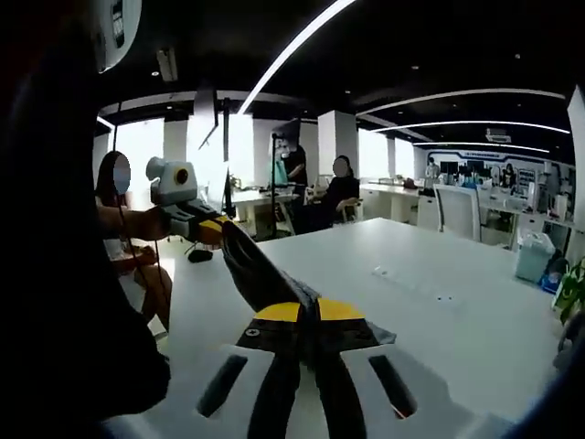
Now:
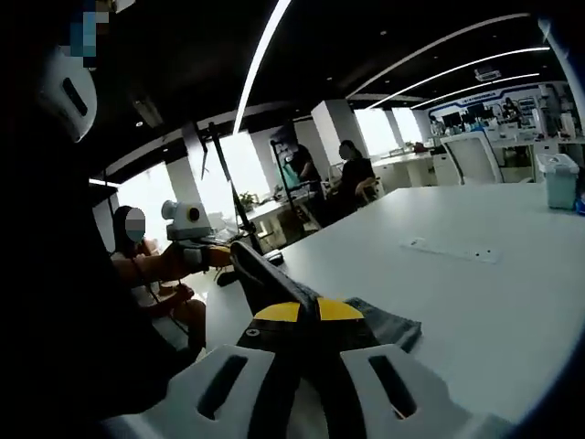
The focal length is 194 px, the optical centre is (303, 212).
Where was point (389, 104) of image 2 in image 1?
[394, 134]
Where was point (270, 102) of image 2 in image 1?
[283, 95]
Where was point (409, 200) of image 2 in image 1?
[388, 232]
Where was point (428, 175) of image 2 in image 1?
[409, 211]
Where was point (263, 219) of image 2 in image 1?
[241, 205]
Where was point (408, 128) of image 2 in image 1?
[403, 162]
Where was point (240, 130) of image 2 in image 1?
[246, 112]
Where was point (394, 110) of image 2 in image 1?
[396, 140]
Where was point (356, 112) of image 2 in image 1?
[360, 131]
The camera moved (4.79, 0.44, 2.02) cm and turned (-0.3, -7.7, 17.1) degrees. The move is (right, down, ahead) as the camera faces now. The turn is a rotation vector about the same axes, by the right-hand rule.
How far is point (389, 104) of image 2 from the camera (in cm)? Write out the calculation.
Match in image 1: (394, 134)
Lens distortion: too large to triangulate
Depth ~ 508.8 cm
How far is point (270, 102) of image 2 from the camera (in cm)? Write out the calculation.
Match in image 1: (283, 95)
Lens distortion: too large to triangulate
Depth ~ 379.1 cm
